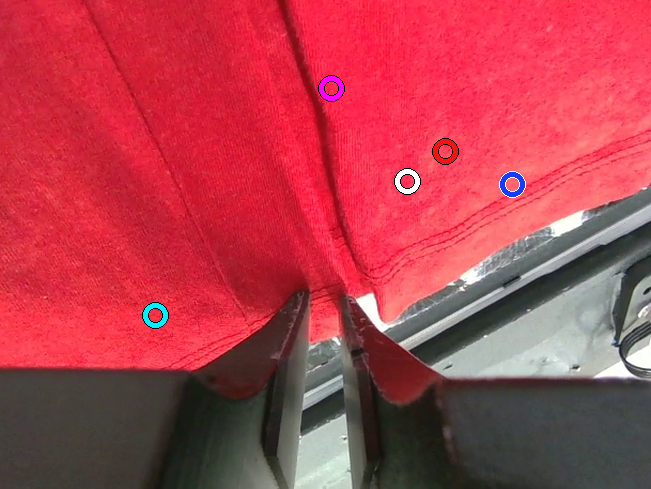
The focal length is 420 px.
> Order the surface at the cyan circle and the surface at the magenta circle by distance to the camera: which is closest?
The surface at the magenta circle.
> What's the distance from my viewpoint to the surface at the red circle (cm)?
12.8 cm.
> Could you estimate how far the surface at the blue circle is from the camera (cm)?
Maybe 14.7 cm.
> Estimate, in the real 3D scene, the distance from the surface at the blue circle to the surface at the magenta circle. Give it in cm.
They're about 7.9 cm apart.
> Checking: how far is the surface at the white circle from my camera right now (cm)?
Its depth is about 12.7 cm.
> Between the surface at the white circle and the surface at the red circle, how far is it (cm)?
It comes to 1.5 cm.
